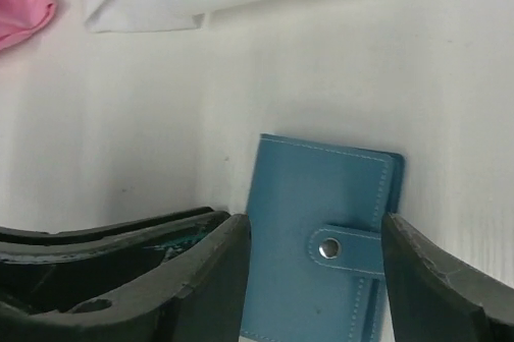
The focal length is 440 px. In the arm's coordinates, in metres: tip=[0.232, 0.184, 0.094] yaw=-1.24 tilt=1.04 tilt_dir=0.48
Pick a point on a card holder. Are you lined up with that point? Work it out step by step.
Card holder: pixel (325, 186)
Going straight down, the gripper lands at: (347, 224)
Offset right in the picture ≈ -0.012 m
Offset up in the picture ≈ 0.019 m
Picture right, in the arm's axes = (cos(yaw), sin(yaw)) = (cos(-1.24), sin(-1.24)) = (0.325, -0.946)
Picture up, in the arm's axes = (-sin(yaw), cos(yaw)) = (0.946, 0.325)
Move = offset right × picture right + offset up × picture up = -0.012 × (0.325, -0.946) + 0.019 × (0.946, 0.325) = (0.014, 0.018) m
Target = tip + move = (0.232, 0.184) + (0.014, 0.018) = (0.246, 0.202) m
Distance to move = √(0.014² + 0.018²) = 0.023 m
Lined up (within 0.02 m)? 0.023 ≥ 0.02, so no
